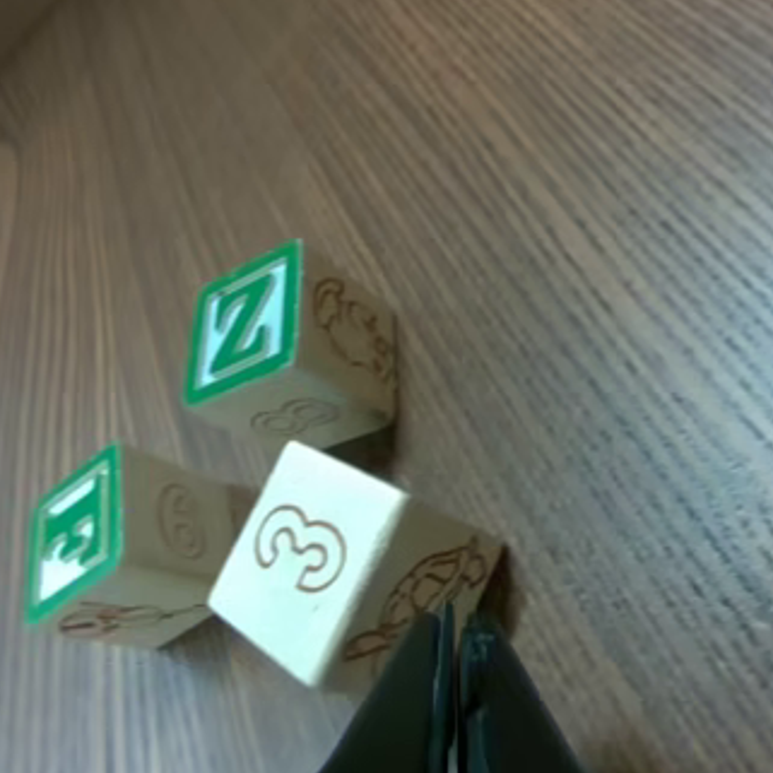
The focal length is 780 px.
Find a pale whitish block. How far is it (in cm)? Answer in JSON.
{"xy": [347, 559], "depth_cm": 11.4}
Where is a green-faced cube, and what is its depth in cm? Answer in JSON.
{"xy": [294, 343], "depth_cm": 14.2}
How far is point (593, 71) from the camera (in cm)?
17.2
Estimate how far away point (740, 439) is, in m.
0.120
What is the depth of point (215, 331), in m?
0.157
